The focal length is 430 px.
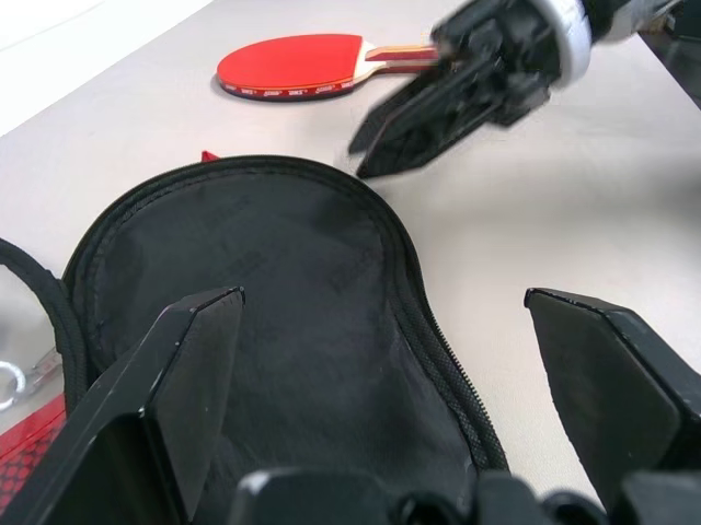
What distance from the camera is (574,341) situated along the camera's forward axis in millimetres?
83

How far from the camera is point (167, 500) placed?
6.5cm

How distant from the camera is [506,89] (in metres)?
0.20

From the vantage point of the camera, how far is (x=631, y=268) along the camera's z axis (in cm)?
23.3

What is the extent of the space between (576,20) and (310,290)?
171 mm

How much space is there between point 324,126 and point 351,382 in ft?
0.79

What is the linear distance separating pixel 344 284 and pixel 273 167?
95 millimetres

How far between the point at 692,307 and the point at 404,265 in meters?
0.14

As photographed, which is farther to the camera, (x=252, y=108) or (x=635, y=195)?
(x=252, y=108)

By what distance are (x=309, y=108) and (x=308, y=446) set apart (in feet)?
0.99

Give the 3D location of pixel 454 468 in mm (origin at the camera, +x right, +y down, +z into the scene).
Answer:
(36, 71, 147)

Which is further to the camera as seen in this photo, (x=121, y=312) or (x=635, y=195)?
(x=635, y=195)

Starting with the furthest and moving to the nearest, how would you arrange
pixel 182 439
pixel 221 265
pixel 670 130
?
pixel 670 130, pixel 221 265, pixel 182 439

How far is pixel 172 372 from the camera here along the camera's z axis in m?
0.06

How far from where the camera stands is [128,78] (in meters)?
0.46

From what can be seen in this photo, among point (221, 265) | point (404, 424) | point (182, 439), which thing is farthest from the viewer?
point (221, 265)

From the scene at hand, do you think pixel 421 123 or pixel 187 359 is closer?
pixel 187 359

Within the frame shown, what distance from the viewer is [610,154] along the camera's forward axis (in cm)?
31.4

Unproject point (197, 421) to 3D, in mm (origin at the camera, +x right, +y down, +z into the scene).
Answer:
(-26, 27, 72)

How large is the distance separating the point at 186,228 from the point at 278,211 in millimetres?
51

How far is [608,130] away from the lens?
0.34 meters

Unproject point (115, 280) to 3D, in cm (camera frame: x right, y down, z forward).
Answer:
(-11.2, 0.8, 20.5)

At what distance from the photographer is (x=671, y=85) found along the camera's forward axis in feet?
1.28
